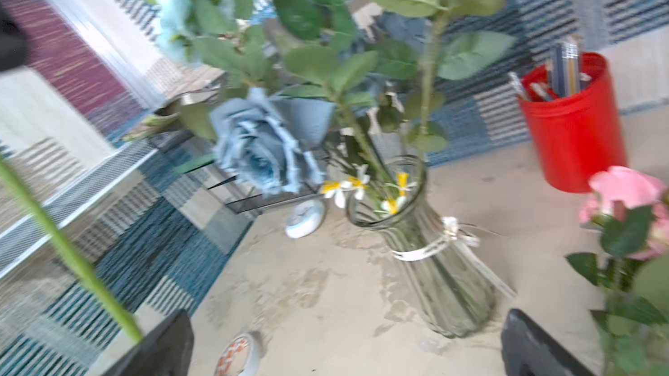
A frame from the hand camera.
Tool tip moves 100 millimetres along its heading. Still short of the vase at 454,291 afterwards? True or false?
True.
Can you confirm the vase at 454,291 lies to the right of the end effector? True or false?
True.
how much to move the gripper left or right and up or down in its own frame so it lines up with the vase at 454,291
Right by 112 millimetres / down by 205 millimetres.
